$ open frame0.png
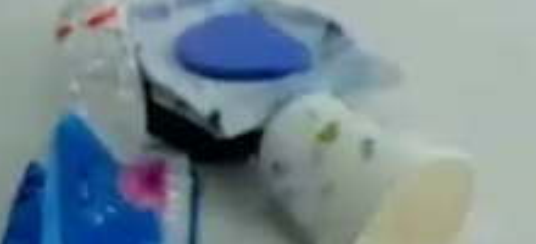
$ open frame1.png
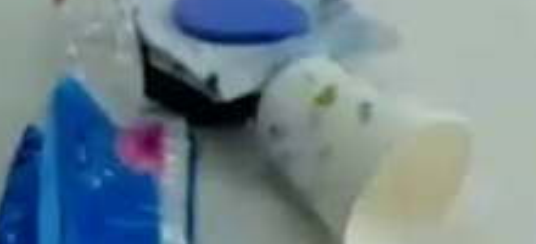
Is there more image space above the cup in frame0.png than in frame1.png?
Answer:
yes
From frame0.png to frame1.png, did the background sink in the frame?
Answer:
no
